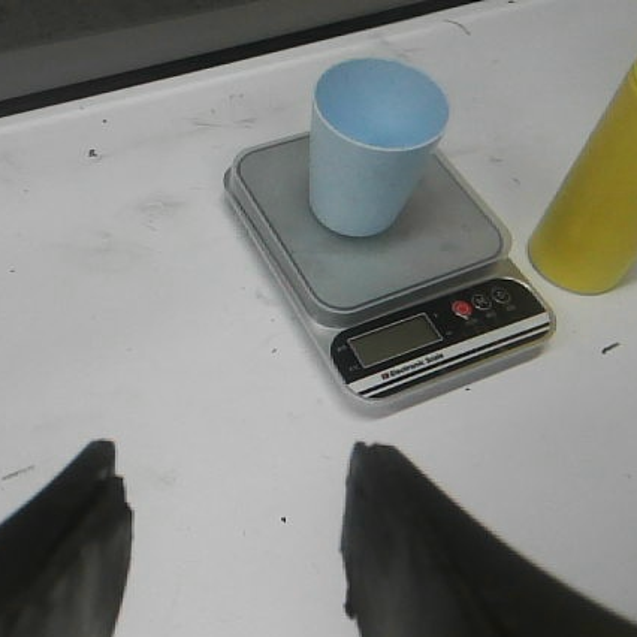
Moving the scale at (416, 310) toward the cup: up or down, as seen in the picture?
up

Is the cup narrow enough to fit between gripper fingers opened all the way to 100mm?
Yep

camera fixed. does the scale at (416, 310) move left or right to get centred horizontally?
left

